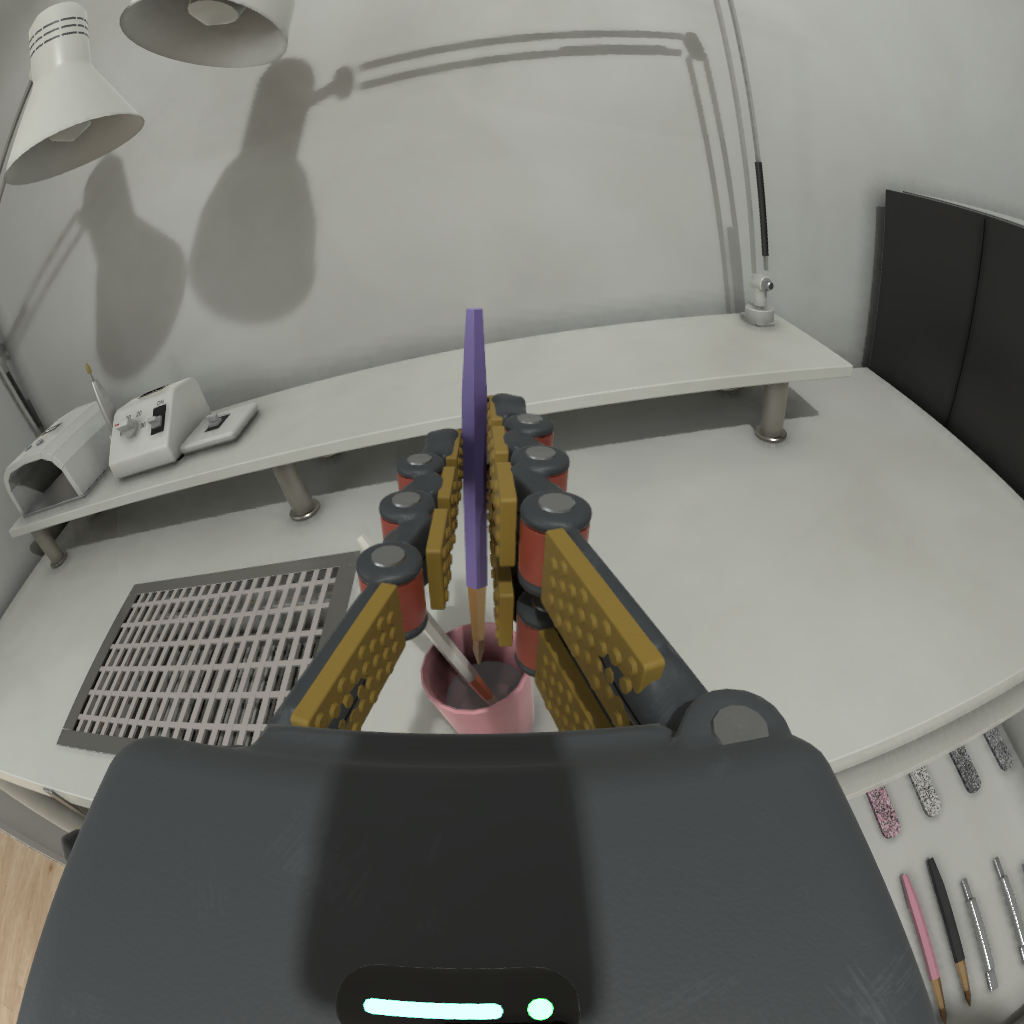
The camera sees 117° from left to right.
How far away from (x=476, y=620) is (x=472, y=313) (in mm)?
127

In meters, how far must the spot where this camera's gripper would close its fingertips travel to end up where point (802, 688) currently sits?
0.284

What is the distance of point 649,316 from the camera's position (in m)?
0.647

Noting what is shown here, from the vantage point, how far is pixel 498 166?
51.5 cm

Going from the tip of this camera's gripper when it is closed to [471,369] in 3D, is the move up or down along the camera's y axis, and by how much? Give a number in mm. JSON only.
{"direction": "up", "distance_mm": 34}

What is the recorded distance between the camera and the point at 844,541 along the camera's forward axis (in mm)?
389

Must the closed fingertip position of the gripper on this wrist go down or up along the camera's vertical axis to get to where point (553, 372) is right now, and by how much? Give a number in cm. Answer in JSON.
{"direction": "up", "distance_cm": 13.6}

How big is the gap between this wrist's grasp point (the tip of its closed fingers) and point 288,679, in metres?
0.308

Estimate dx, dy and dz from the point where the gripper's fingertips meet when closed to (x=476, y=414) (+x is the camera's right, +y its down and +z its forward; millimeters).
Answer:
(1, -20, 0)

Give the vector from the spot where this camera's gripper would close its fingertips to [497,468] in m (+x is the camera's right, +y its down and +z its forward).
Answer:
(0.009, 0.003, -0.048)

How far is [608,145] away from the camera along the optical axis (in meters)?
0.500

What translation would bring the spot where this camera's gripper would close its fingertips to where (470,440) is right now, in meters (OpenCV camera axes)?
(-0.002, -0.012, 0.005)

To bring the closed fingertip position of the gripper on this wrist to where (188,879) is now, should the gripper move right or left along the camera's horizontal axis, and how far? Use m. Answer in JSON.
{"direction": "left", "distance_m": 0.018}

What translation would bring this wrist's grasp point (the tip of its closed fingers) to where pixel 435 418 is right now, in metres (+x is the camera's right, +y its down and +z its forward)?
(-0.062, -0.078, 0.313)

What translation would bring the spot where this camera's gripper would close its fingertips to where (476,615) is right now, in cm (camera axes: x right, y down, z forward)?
(-0.3, 5.8, 4.5)

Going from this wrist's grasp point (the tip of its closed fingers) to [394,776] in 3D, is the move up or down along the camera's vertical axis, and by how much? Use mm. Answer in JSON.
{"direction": "down", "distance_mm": 40}

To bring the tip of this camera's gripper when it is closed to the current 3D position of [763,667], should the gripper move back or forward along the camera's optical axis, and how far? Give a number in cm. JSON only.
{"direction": "forward", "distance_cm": 14.8}

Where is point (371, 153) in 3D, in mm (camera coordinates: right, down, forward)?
(-172, -439, 490)
